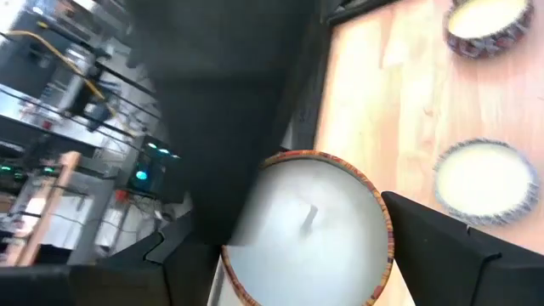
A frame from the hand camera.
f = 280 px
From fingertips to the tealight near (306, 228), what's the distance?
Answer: The tealight near (306, 228) is 0.6 in away.
